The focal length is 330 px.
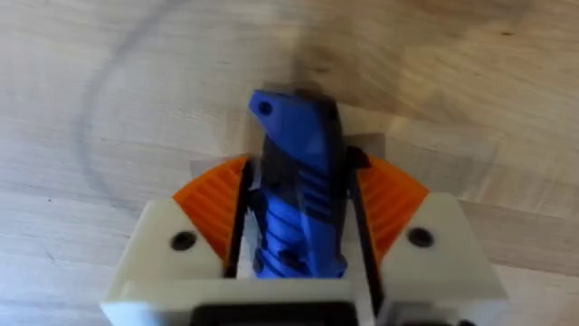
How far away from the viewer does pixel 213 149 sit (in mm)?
202

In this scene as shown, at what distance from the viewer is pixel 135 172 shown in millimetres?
202

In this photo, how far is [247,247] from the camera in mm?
231

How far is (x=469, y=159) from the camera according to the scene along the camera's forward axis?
0.726 ft

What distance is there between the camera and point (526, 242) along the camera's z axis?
247 millimetres

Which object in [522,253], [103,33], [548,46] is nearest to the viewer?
[103,33]

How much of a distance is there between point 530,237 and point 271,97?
21.9 cm

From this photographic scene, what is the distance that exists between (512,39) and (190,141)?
20.3cm

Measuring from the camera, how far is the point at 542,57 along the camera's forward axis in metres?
0.204

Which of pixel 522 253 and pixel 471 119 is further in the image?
pixel 522 253

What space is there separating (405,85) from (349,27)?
4.9 centimetres

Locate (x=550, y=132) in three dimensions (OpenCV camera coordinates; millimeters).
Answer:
(172, -17, 221)

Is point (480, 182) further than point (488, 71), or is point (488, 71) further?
point (480, 182)

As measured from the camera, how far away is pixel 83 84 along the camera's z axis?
184 millimetres

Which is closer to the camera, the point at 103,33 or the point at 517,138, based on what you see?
the point at 103,33

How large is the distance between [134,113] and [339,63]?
0.123m

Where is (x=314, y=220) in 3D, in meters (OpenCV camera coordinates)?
(0.012, 0.035, 0.186)

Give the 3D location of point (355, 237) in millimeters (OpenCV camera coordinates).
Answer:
(43, 56, 234)

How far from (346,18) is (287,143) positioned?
0.078 metres

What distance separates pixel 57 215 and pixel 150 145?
7.6 centimetres

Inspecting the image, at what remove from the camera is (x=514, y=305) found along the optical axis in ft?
0.872

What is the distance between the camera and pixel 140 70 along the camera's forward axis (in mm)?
184

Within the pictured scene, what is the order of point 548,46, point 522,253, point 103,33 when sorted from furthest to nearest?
point 522,253 → point 548,46 → point 103,33
